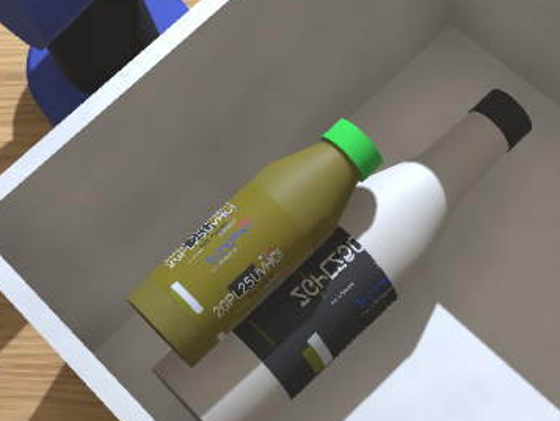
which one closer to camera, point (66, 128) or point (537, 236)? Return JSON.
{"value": "point (66, 128)"}
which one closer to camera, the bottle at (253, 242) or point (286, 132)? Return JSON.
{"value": "bottle at (253, 242)"}
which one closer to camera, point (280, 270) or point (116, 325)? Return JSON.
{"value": "point (280, 270)"}
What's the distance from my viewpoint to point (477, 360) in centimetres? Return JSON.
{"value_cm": 65.5}
